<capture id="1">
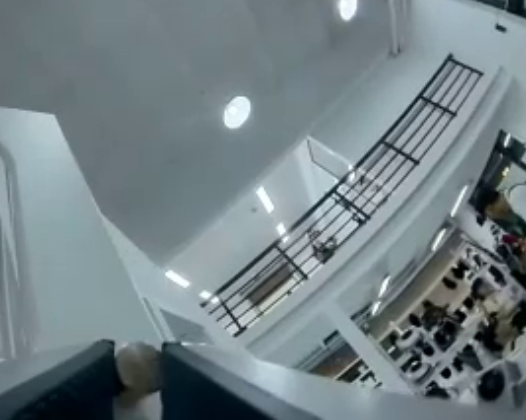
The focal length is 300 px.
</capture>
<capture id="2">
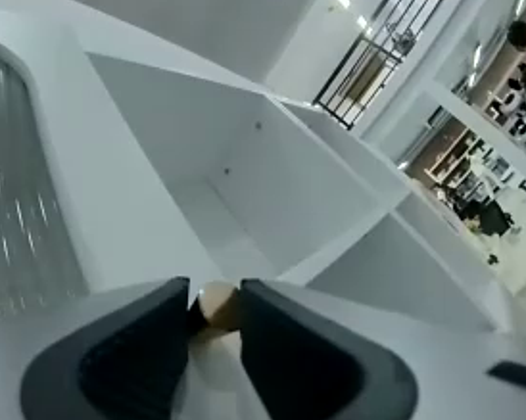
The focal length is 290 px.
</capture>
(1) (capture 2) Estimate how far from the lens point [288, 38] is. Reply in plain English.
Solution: It's about 5.50 meters away.
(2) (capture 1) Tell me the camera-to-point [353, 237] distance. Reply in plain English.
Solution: 4.52 meters or so.
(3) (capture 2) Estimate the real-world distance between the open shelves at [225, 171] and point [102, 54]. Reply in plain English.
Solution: It's about 0.40 meters.
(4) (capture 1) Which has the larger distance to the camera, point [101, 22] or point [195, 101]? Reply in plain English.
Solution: I think point [195, 101].
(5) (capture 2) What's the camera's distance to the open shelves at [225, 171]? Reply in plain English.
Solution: Roughly 0.64 meters.
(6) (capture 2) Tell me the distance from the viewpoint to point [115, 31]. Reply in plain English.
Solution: I'd estimate 1.05 meters.
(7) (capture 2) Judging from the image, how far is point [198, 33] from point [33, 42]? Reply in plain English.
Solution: It comes to 5.46 meters.
